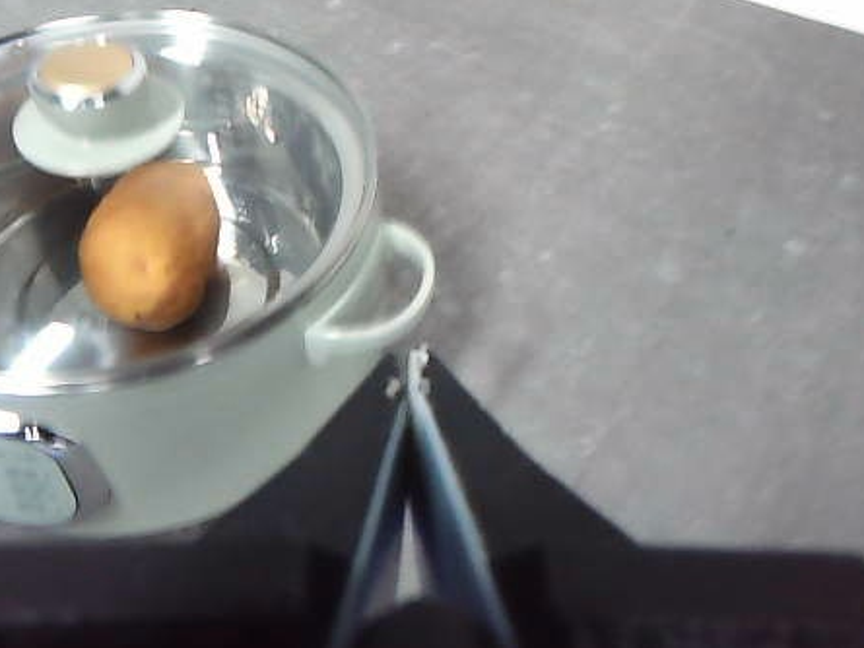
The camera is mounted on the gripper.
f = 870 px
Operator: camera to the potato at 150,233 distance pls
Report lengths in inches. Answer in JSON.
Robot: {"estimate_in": 16.4}
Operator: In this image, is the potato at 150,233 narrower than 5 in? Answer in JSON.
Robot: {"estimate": true}
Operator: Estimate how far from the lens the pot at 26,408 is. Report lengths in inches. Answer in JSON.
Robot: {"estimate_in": 12.6}
